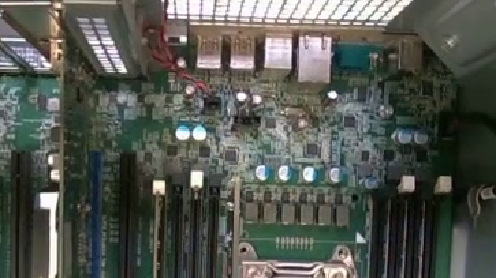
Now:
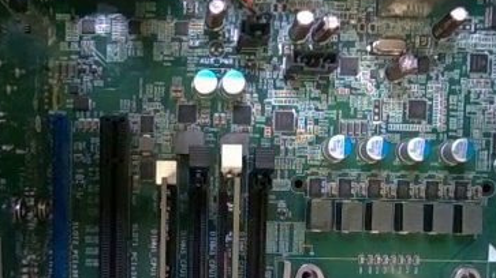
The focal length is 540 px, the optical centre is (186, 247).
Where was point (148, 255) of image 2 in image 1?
[147, 236]
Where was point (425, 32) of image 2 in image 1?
[317, 102]
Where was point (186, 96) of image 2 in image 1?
[172, 140]
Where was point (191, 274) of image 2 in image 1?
[174, 248]
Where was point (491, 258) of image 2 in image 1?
[357, 240]
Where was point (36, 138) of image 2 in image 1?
[85, 167]
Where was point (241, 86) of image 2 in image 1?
[204, 135]
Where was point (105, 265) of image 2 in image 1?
[122, 241]
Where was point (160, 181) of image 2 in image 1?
[155, 192]
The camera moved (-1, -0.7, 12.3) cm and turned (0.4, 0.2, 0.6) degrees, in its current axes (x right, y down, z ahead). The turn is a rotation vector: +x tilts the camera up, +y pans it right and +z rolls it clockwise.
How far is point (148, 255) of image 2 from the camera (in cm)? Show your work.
Same point in image 1: (147, 236)
Lens distortion: small
With the camera's turn undone = (147, 236) rotated by (-0.4, -0.2, -0.6) degrees = (145, 240)
Shift in y = 240 - 255 = -15 px
Pixels from centre = 240 - 247 = -7 px
Depth = (focal length * move down - pixels from centre * move ahead) / shift = (540 * (-0.7) - (-7) * 12.3) / (-15) = (-378 - (-86.1)) / (-15) = -291.9 / (-15) = 19.5 cm
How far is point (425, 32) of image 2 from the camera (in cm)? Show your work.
Same point in image 1: (317, 102)
Lens distortion: small
With the camera's turn undone = (317, 102) rotated by (-0.4, -0.2, -0.6) degrees = (313, 105)
Shift in x = 313 - 425 = -112 px
Pixels from centre = 313 - 186 = 127 px
Depth = (focal length * move right - pixels from centre * move ahead) / shift = (540 * (-1) - 127 * 12.3) / (-112) = (-540 - 1562.1) / (-112) = -2102.1 / (-112) = 18.8 cm
